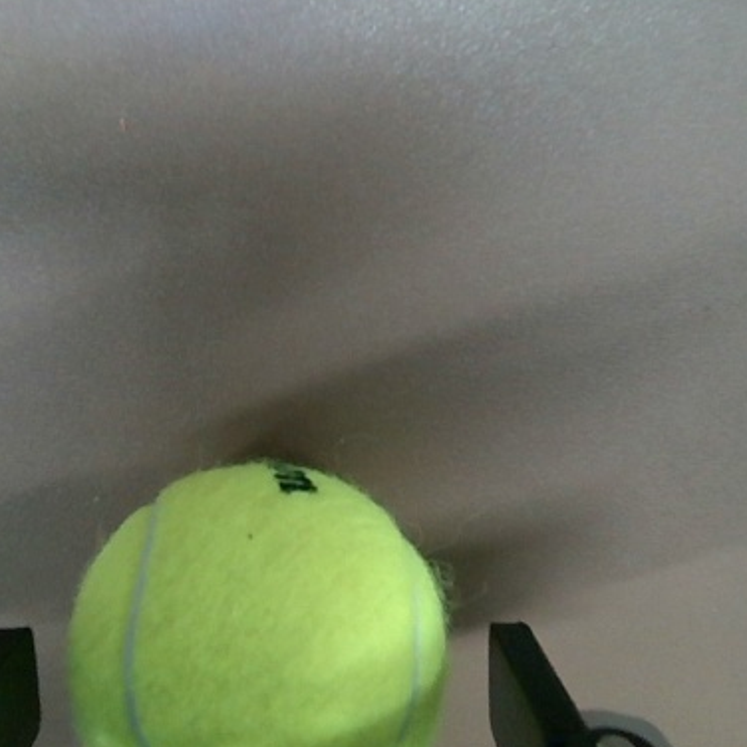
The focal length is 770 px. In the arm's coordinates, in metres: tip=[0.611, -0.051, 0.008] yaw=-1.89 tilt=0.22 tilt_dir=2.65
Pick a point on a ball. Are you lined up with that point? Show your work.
Ball: pixel (259, 644)
Going straight down, the gripper lands at: (267, 613)
Offset right in the picture ≈ 0.004 m
Offset up in the picture ≈ 0.032 m (as if seen from straight overhead; perspective puts the point's pixel below the landing spot)
Picture right, in the arm's axes = (cos(yaw), sin(yaw)) = (cos(-1.89), sin(-1.89)) = (-0.314, -0.949)
Picture up, in the arm's axes = (-sin(yaw), cos(yaw)) = (0.949, -0.314)
Move = offset right × picture right + offset up × picture up = 0.004 × (-0.314, -0.949) + 0.032 × (0.949, -0.314) = (0.029, -0.014) m
Target = tip + move = (0.611, -0.051) + (0.029, -0.014) = (0.640, -0.065) m
Length of the move = √(0.029² + (-0.014)²) = 0.032 m
Lined up (within 0.02 m)? 0.032 ≥ 0.02, so no
